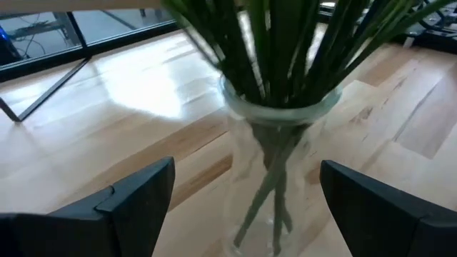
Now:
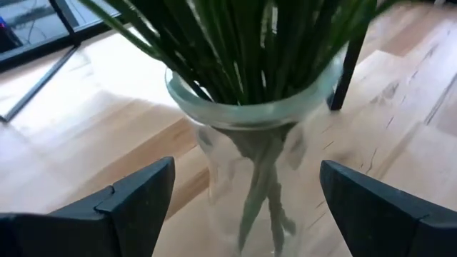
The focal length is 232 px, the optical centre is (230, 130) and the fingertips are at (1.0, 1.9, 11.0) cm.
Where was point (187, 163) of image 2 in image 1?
[185, 167]
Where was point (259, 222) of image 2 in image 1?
[263, 212]
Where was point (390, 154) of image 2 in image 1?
[365, 163]
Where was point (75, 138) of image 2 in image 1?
[80, 141]
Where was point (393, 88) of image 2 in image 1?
[368, 111]
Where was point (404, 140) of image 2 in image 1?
[376, 152]
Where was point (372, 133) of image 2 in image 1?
[349, 146]
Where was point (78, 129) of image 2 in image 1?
[85, 133]
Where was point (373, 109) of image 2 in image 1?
[351, 127]
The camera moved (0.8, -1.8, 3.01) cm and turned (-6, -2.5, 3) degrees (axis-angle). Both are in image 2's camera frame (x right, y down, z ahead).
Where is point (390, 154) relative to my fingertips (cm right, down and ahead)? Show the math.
Same point in image 1: (365, 163)
Lens distortion: small
Corrected for the turn = (365, 163) rotated by (6, 2.5, -3) degrees = (379, 132)
Disparity in y = 132 - 154 = -22 px
Pixels from centre = 132 - 130 = 2 px
Depth = (focal length × move down - pixels from centre × move ahead) / disparity = (232 × (-1.8) - 2 × 3.01) / (-22) = (-417.6 - 6.02) / (-22) = -423.62 / (-22) = 19.3 cm
Right of the camera ≈ 13.6 cm
Down from the camera ≈ 2.0 cm
Offset = (right, down, depth) - fingertips = (13.6, 2.0, 19.3) - (1.0, 1.9, 11.0) = (12.6, 0.1, 8.3) cm
Between the fingers? no
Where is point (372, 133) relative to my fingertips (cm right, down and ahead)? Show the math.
Same point in image 1: (349, 146)
Lens distortion: small
Corrected for the turn = (349, 146) rotated by (6, 2.5, -3) degrees = (362, 115)
Disparity in y = 115 - 133 = -18 px
Pixels from centre = 115 - 130 = -15 px
Depth = (focal length × move down - pixels from centre × move ahead) / disparity = (232 × (-1.8) - (-15) × 3.01) / (-18) = (-417.6 - (-45.15)) / (-18) = -372.45 / (-18) = 20.7 cm
Right of the camera = (x - centre x) × depth / focal length = (372 - 230) × 20.7 / 232 = 12.7 cm
Down from the camera = (y - centre y) × depth / focal length = (133 - 130) × 20.7 / 232 = 0.3 cm
Offset = (right, down, depth) - fingertips = (12.7, 0.3, 20.7) - (1.0, 1.9, 11.0) = (11.7, -1.6, 9.7) cm
Between the fingers? no
